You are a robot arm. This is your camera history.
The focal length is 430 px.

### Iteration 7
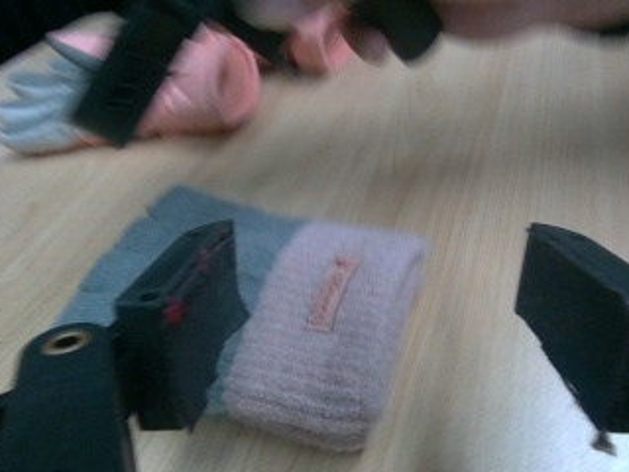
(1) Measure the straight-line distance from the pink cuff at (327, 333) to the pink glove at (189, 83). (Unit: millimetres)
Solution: 198 millimetres
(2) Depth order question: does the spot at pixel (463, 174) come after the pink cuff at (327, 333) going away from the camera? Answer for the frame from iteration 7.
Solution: yep
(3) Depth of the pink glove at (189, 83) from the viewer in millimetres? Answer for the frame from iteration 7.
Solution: 279 millimetres

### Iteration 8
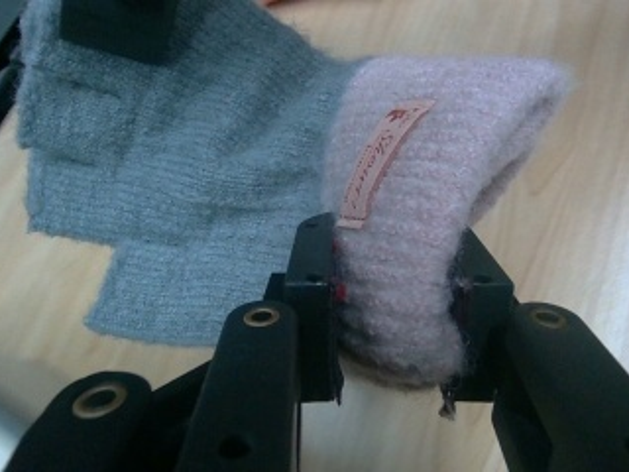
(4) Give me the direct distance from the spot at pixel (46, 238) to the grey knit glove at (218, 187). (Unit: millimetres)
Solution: 275 millimetres

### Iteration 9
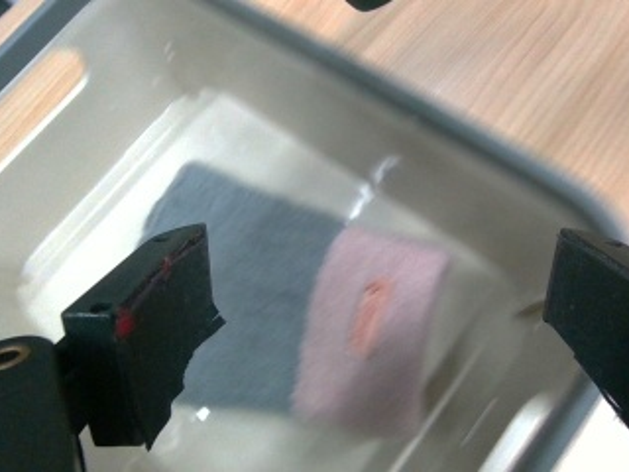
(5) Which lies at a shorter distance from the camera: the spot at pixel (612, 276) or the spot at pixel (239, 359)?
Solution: the spot at pixel (612, 276)
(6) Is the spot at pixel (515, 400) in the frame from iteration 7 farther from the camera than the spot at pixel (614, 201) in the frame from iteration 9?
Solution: nope
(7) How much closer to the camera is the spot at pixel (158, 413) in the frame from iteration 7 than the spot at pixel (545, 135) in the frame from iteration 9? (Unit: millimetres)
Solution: 148 millimetres
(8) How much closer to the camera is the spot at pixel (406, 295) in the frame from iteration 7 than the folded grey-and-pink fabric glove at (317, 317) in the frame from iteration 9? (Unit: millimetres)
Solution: 35 millimetres
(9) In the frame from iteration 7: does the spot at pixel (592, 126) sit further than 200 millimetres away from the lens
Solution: yep
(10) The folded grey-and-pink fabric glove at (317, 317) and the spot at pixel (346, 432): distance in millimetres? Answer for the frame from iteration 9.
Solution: 54 millimetres
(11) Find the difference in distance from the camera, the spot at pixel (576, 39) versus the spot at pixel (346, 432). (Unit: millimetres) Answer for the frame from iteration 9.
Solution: 41 millimetres
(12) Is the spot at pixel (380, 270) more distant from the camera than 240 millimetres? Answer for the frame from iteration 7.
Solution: nope
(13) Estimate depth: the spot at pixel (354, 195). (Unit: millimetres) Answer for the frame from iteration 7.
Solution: 235 millimetres
